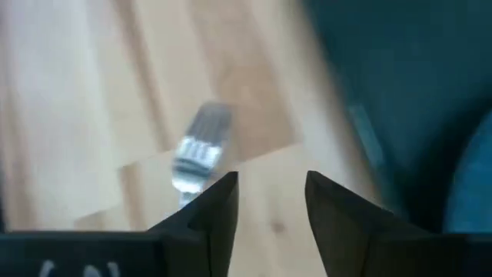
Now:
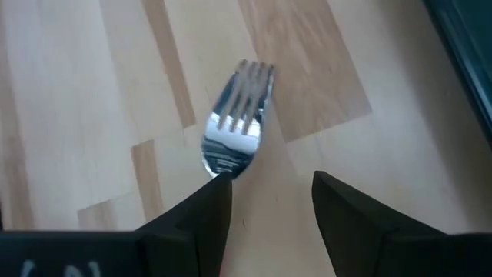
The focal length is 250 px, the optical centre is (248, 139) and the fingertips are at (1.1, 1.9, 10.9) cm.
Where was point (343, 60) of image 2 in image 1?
[279, 101]
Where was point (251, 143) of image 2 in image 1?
[210, 164]
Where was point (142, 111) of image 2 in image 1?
[125, 139]
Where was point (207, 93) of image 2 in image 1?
[177, 125]
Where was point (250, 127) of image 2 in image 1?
[207, 153]
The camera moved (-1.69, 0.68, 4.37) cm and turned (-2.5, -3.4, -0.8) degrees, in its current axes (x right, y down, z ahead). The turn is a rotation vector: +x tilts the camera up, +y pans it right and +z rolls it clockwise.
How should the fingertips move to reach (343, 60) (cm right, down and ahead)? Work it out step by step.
In image 1: (279, 101)
Lens distortion: small
Corrected for the turn = (279, 101) rotated by (2.5, 3.4, 0.8) degrees = (295, 90)
Parallax in x = 295 - 343 = -48 px
Pixels from centre = 295 - 248 = 47 px
Depth = (focal length · move right - pixels from centre · move ahead) / parallax = (250 · (-1.69) - 47 · 4.37) / (-48) = (-422.5 - 205.39) / (-48) = -627.89 / (-48) = 13.1 cm
Right of the camera = (x - centre x) · depth / focal length = (343 - 248) · 13.1 / 250 = 5.0 cm
Down from the camera = (y - centre y) · depth / focal length = (60 - 139) · 13.1 / 250 = -4.1 cm
From the fingertips = (right, down, depth) - fingertips = (5.0, -4.1, 13.1) - (1.1, 1.9, 10.9) = (3.9, -6.0, 2.2) cm
Between the fingers? no
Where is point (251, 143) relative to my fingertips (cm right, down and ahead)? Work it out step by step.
In image 1: (210, 164)
Lens distortion: small
Corrected for the turn = (210, 164) rotated by (2.5, 3.4, 0.8) degrees = (225, 152)
Parallax in x = 225 - 251 = -26 px
Pixels from centre = 225 - 248 = -23 px
Depth = (focal length · move right - pixels from centre · move ahead) / parallax = (250 · (-1.69) - (-23) · 4.37) / (-26) = (-422.5 - (-100.51)) / (-26) = -321.99 / (-26) = 12.4 cm
Right of the camera = (x - centre x) · depth / focal length = (251 - 248) · 12.4 / 250 = 0.1 cm
Down from the camera = (y - centre y) · depth / focal length = (143 - 139) · 12.4 / 250 = 0.2 cm
From the fingertips = (right, down, depth) - fingertips = (0.1, 0.2, 12.4) - (1.1, 1.9, 10.9) = (-1.0, -1.7, 1.5) cm
Between the fingers? no
